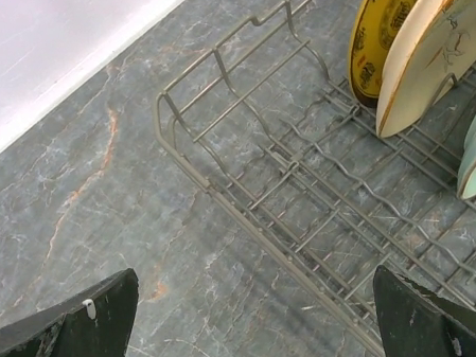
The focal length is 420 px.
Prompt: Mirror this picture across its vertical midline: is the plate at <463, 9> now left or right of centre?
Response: left

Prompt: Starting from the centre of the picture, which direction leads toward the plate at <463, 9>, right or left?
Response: right

